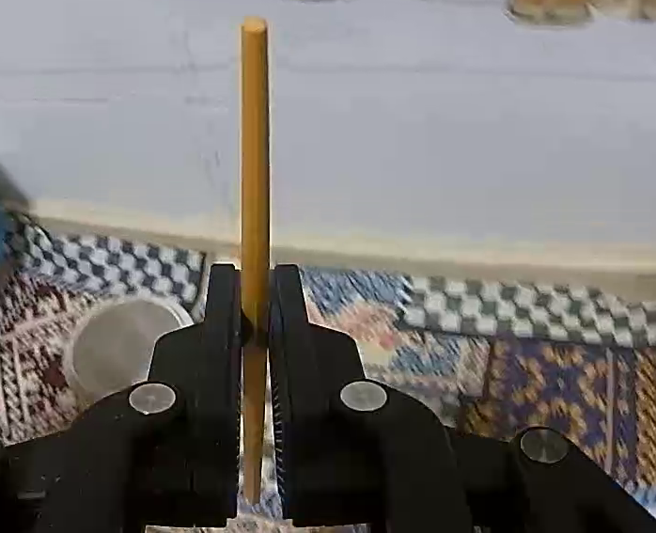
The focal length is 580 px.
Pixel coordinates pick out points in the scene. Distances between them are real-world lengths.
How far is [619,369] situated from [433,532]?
0.419 m

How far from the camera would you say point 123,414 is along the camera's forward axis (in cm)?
7.7

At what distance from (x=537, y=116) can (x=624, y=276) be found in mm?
167

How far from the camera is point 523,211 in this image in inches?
16.69

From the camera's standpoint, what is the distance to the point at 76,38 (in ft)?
1.271

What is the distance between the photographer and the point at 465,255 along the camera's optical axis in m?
0.461

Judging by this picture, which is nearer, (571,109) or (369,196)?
(571,109)

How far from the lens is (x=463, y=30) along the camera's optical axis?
32.8 cm

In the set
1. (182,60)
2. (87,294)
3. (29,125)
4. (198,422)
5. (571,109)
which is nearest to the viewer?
(198,422)

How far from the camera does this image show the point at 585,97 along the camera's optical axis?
34.2 cm

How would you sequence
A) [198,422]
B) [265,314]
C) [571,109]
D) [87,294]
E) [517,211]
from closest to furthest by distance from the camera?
[198,422]
[265,314]
[571,109]
[517,211]
[87,294]

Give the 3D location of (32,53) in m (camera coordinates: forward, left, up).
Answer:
(0.407, 0.242, 0.169)

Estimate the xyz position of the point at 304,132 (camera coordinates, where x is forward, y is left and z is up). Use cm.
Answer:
(41.2, 1.6, 9.7)

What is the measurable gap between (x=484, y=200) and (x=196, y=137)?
0.227m

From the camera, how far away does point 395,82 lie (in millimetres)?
365

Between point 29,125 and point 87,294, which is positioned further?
point 87,294

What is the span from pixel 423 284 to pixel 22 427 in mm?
349

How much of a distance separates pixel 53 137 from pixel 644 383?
0.545 meters

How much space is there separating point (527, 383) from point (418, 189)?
0.171m

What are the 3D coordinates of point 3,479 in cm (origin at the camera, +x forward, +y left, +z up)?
(6.3, 4.0, -3.0)

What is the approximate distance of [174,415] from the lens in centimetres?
7.7

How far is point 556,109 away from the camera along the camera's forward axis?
1.161 ft

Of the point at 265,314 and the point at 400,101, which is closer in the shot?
the point at 265,314
